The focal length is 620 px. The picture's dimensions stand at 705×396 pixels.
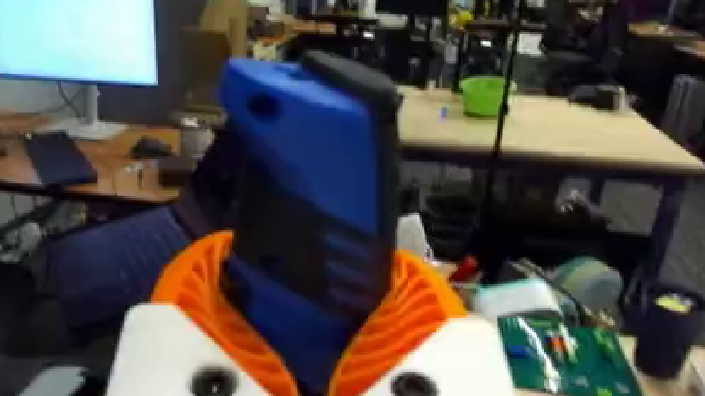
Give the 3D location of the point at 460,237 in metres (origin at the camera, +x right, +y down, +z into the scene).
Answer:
(0.463, 0.176, 2.756)

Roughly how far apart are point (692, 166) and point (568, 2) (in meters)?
4.618

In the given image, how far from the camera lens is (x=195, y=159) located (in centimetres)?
170.4

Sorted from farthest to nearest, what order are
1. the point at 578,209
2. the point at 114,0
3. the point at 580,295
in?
the point at 578,209 → the point at 114,0 → the point at 580,295

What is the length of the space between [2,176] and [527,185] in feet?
6.559

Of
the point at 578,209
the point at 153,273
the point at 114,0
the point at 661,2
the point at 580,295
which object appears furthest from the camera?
the point at 661,2

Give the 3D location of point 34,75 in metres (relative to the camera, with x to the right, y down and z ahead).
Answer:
(-1.034, -0.402, 1.947)

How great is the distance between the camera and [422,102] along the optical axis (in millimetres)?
2800

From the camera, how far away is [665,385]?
797 mm

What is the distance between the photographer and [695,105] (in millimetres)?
4952

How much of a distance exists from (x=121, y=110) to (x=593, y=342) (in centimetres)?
193.7

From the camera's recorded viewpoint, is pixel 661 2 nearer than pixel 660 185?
No

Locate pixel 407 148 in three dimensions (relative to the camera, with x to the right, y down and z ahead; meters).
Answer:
(0.192, -0.177, 2.251)

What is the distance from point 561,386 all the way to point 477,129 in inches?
68.10

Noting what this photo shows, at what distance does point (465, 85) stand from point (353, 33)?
199.8cm

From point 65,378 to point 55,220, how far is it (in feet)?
9.981

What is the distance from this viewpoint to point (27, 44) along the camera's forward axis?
6.269 ft

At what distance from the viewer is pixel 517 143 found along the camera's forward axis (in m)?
2.258

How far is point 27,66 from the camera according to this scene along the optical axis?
193.7 centimetres

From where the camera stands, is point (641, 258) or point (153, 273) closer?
point (153, 273)

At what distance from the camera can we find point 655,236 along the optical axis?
2.124 m

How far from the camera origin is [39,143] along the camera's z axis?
1814mm

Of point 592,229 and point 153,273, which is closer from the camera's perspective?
point 153,273
